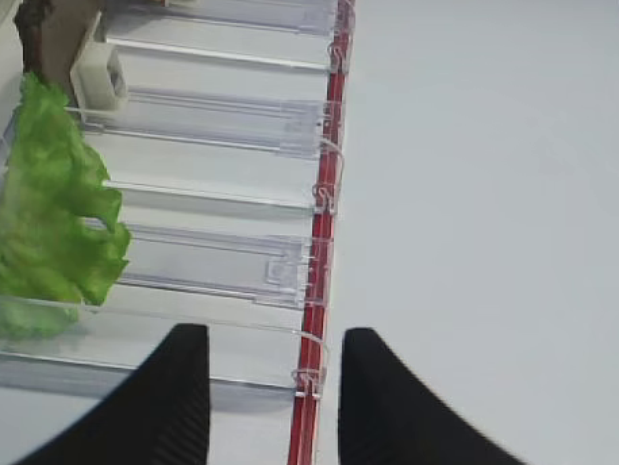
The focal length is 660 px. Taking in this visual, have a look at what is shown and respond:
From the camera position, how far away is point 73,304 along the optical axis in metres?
0.289

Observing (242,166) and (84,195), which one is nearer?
(84,195)

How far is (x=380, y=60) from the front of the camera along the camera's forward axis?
43.0cm

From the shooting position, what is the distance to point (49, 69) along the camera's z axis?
1.078 feet

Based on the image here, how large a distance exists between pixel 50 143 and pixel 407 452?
0.265 meters

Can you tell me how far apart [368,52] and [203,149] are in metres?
0.135

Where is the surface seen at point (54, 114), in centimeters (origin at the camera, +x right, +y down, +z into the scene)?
(-11.8, -5.5, 30.1)

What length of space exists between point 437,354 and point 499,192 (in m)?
0.109

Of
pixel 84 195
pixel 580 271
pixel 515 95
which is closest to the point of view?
pixel 84 195

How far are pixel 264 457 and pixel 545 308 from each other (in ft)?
0.507

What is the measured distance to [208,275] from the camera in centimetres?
32.6

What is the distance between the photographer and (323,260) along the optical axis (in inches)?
13.07

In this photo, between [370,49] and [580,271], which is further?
[370,49]

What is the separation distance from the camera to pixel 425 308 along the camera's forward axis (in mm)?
326

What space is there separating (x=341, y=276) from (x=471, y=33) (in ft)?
0.716

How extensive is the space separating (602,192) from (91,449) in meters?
0.357

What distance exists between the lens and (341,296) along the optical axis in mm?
325

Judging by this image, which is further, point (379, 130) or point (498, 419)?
point (379, 130)

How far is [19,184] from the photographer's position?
0.299 m

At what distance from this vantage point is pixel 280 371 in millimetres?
300

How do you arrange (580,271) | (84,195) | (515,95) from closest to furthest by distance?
(84,195), (580,271), (515,95)

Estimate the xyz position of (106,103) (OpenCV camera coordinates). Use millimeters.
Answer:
(-117, -74, 375)

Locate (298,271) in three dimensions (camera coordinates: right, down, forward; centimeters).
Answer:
(-0.6, 1.9, 33.0)
